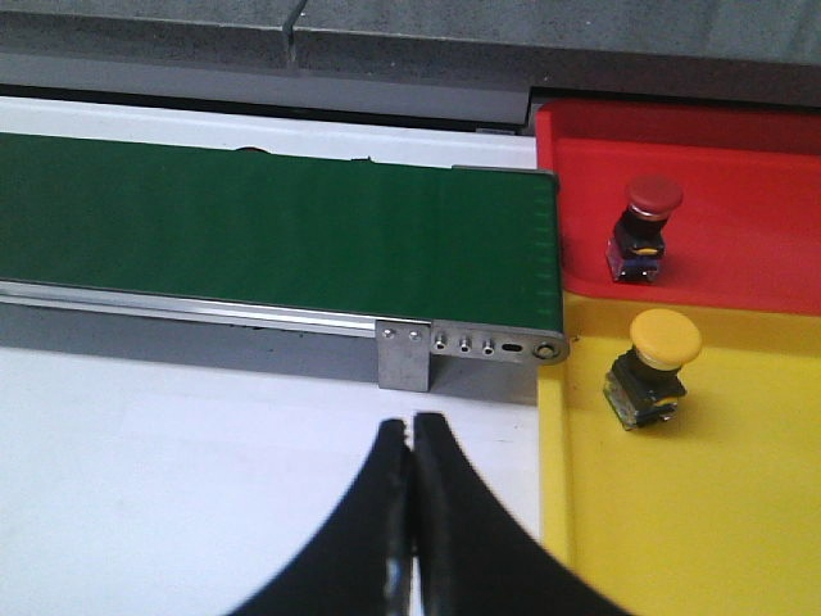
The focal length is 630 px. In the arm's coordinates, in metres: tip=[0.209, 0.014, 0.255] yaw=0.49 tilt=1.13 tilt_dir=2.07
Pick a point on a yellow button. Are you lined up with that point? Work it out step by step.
Yellow button: at (665, 336)
Going straight down, the gripper lands: below the image
Error right in the image ~ 0.133 m
Error up in the image ~ 0.168 m
Image right, in the arm's axes = (cos(yaw), sin(yaw)) = (cos(0.49), sin(0.49)) = (0.882, 0.471)
Image up, in the arm's axes = (-sin(yaw), cos(yaw)) = (-0.471, 0.882)
Move = error right * image right + error up * image up = 0.133 * (0.882, 0.471) + 0.168 * (-0.471, 0.882) = (0.038, 0.211) m
New position = tip + move = (0.209, 0.014) + (0.038, 0.211) = (0.247, 0.225) m
Distance to move = sqrt(0.038**2 + 0.211**2) = 0.214 m
Lined up (within 0.02 m)? 0.214 >= 0.02, so no
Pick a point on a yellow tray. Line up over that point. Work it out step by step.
Yellow tray: at (688, 513)
Going straight down, the gripper lands: below the image
Error right in the image ~ 0.146 m
Error up in the image ~ 0.104 m
Image right, in the arm's axes = (cos(yaw), sin(yaw)) = (cos(0.49), sin(0.49)) = (0.882, 0.471)
Image up, in the arm's axes = (-sin(yaw), cos(yaw)) = (-0.471, 0.882)
Move = error right * image right + error up * image up = 0.146 * (0.882, 0.471) + 0.104 * (-0.471, 0.882) = (0.080, 0.160) m
New position = tip + move = (0.209, 0.014) + (0.080, 0.160) = (0.289, 0.174) m
Distance to move = sqrt(0.080**2 + 0.160**2) = 0.179 m
Lined up before the move (within 0.02 m)? 0.179 >= 0.02, so no
